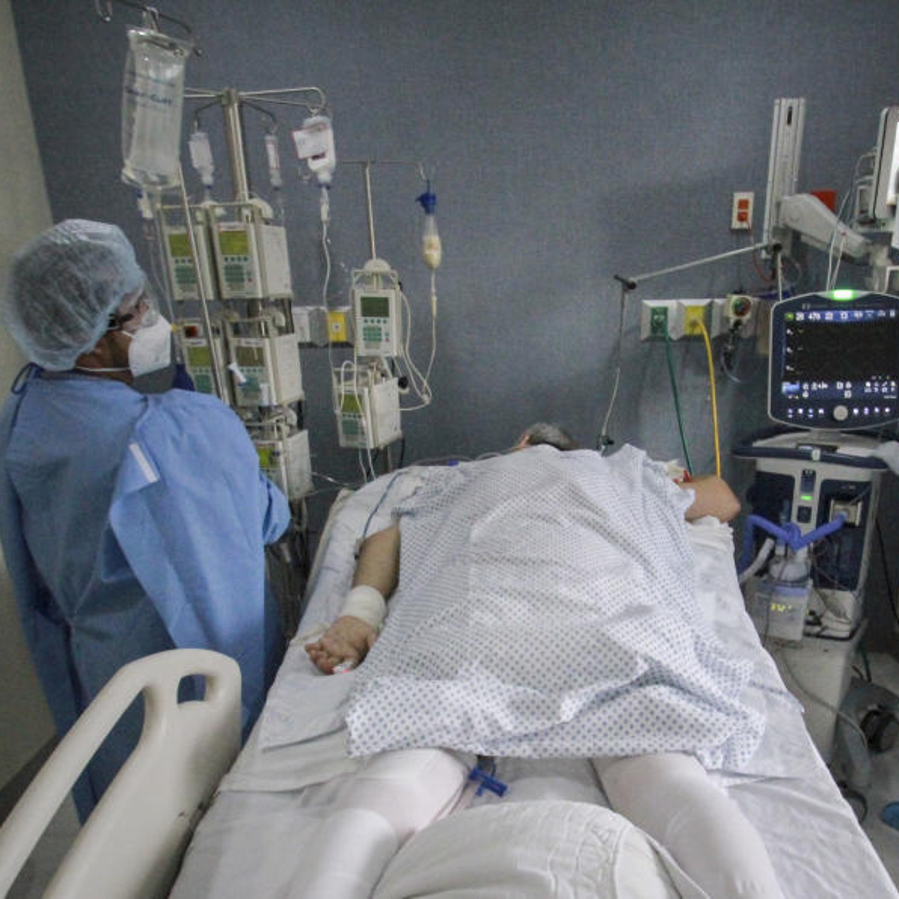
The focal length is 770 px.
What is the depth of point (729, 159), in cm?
225.2
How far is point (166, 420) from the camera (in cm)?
141.8
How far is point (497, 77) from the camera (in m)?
2.176
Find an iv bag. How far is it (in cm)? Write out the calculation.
Location: (153, 109)
Endpoints: (150, 187), (156, 32)
Apparent size = sqrt((156 - 150)^2 + (187 - 32)^2) = 155 px
Real size: about 30.2 cm
Depth = focal length * real size / apparent size = 770 * 30.2 / 155 = 150.0 cm
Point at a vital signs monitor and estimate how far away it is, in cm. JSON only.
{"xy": [840, 359], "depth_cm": 193.7}
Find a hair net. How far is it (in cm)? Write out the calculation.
Location: (67, 290)
Endpoints: (24, 352), (113, 225)
Apparent size = sqrt((113 - 24)^2 + (352 - 225)^2) = 155 px
Real size: about 28.1 cm
Depth = focal length * real size / apparent size = 770 * 28.1 / 155 = 139.6 cm
